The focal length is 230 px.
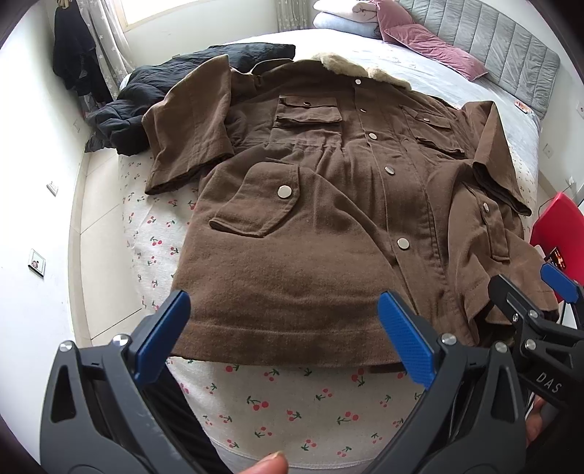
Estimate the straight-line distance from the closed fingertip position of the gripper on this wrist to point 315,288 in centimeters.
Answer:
3.0

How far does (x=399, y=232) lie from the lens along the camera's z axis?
8.62 inches

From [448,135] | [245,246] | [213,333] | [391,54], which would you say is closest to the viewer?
[213,333]

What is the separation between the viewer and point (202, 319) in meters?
0.135

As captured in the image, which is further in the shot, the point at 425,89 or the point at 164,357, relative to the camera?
the point at 425,89

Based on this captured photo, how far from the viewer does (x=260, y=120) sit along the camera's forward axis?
1.065 ft

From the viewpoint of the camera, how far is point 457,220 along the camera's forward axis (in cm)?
20.4

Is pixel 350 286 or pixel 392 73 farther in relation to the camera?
pixel 392 73

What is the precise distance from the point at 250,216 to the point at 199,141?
0.125 metres

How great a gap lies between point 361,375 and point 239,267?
5.36 inches

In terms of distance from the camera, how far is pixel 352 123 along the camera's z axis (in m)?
0.324

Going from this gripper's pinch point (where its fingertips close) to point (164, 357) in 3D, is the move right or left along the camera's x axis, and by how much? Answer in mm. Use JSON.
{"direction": "left", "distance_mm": 49}

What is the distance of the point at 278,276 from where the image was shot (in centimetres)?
15.7

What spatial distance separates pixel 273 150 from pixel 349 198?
12.1cm

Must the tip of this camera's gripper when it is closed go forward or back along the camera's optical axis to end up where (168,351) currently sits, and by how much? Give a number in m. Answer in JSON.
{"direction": "back", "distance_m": 0.054}

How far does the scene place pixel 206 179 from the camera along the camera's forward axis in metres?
0.244

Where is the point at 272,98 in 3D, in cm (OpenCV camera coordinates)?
(-2.4, -24.8, 37.1)

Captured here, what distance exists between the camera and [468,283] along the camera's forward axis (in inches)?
5.88

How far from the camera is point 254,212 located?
207mm

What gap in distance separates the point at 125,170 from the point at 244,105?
0.785 ft

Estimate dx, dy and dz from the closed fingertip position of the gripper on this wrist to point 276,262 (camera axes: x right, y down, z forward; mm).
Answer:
(-6, -12, 33)

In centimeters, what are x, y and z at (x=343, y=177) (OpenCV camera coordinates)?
(7.0, -6.5, 25.9)

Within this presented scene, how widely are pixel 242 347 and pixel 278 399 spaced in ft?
0.230

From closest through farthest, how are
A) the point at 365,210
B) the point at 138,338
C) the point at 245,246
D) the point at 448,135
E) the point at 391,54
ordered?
the point at 138,338
the point at 245,246
the point at 365,210
the point at 448,135
the point at 391,54

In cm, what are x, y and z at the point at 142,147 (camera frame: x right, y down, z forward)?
(-24.8, -14.5, 31.5)

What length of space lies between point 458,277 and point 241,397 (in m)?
0.225

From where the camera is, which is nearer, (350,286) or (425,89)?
(350,286)
